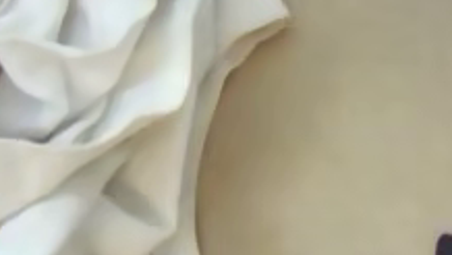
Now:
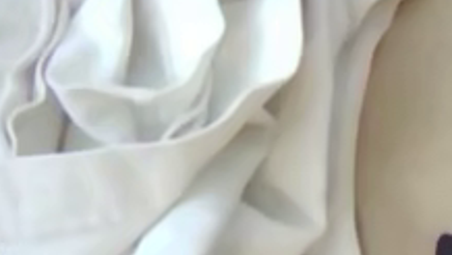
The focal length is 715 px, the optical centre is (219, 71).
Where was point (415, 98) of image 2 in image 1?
[259, 125]
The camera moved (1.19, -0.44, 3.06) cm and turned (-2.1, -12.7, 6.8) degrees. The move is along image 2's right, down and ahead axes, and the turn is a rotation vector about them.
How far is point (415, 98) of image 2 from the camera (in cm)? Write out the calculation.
In image 1: (259, 125)
Lens distortion: too large to triangulate
Estimated depth ≈ 28.5 cm
